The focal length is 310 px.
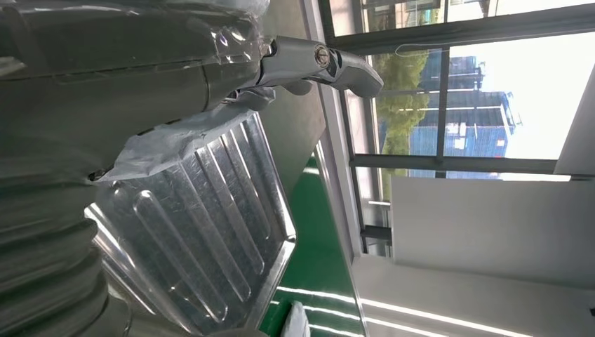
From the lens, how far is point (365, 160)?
119.96 inches

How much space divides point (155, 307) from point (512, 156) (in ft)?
9.963

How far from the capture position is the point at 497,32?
2088mm

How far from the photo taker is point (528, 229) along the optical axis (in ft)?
8.549

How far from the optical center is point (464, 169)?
2.666 metres

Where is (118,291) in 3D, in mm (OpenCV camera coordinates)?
(-134, 91, 226)

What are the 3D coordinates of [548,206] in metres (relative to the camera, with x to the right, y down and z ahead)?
(2.061, 0.300, 2.469)

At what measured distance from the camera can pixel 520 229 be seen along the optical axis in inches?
103.56

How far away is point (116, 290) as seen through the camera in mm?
224

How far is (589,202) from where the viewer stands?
92.64 inches

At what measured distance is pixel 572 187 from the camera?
2.343 m

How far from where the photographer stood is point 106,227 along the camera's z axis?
216 millimetres

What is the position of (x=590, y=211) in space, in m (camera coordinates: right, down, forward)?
(2.315, 0.327, 2.378)
